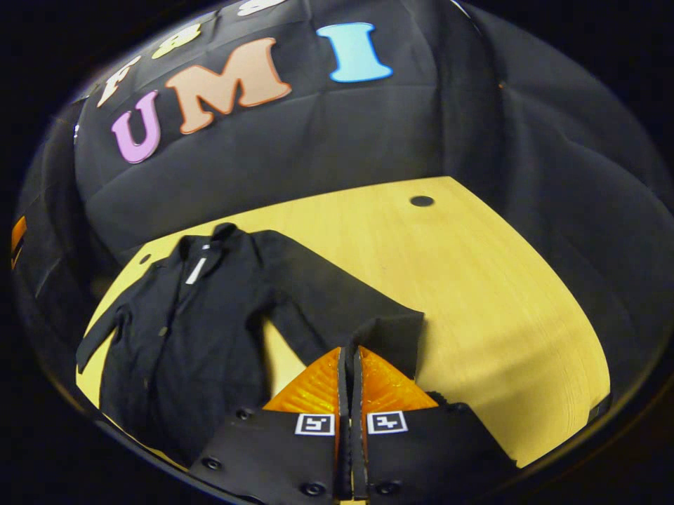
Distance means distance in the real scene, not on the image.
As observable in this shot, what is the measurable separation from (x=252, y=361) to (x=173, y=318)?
0.673ft

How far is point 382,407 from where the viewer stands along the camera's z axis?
7.3cm

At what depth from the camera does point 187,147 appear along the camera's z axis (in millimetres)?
553

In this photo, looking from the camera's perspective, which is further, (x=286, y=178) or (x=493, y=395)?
(x=286, y=178)

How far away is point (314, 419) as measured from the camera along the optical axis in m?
0.062

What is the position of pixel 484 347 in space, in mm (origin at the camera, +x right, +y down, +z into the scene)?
(165, 116, 199)

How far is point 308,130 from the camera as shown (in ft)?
1.853

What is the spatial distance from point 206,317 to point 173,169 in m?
0.634

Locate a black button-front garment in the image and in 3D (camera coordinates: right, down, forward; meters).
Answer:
(180, 330), at (-0.258, 0.136, 0.293)

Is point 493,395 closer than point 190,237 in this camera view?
Yes

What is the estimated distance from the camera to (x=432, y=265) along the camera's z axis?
1.075ft

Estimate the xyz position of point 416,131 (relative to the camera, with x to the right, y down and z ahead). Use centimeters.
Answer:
(22.0, -39.8, 54.9)

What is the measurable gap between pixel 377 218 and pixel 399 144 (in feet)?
1.001

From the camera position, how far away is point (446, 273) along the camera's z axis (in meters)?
0.307

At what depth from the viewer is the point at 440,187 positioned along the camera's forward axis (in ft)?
1.839

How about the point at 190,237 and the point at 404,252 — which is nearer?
the point at 404,252

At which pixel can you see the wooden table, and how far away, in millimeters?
(481, 294), 262 millimeters

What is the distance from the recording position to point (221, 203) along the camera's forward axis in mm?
691

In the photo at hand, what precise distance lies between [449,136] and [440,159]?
3.64 inches
